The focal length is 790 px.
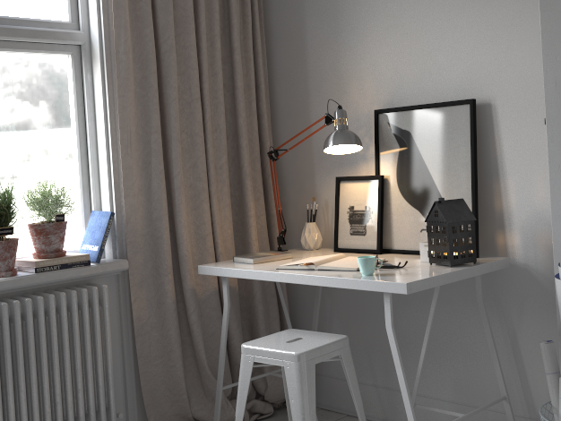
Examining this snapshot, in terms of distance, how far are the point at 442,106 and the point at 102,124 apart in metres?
1.43

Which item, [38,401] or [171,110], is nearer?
[38,401]

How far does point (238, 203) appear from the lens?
3772 mm

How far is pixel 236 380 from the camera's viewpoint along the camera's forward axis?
3.71m

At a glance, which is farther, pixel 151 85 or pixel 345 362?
pixel 151 85

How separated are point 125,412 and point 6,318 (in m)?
0.78

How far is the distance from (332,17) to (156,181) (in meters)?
1.10

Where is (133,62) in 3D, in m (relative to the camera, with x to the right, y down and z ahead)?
(-0.63, -0.64, 3.37)

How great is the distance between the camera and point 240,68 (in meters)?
3.70

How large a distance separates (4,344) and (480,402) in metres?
1.86

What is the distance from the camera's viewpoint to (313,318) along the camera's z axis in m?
3.75

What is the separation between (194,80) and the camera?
11.6 feet

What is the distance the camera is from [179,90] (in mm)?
3533

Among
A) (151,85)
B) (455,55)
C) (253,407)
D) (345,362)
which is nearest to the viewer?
(345,362)

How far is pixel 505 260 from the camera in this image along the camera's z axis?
9.88 ft

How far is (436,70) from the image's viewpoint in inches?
127

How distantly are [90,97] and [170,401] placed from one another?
4.50 ft

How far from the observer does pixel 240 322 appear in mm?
3681

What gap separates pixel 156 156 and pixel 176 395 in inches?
41.3

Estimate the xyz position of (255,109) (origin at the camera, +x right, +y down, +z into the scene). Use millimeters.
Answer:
(-119, -486, 3805)

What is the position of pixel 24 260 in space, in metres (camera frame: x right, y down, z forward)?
(-1.01, 0.20, 3.15)

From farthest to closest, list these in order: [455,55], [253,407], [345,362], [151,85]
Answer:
[253,407], [151,85], [455,55], [345,362]

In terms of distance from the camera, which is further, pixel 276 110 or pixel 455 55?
pixel 276 110
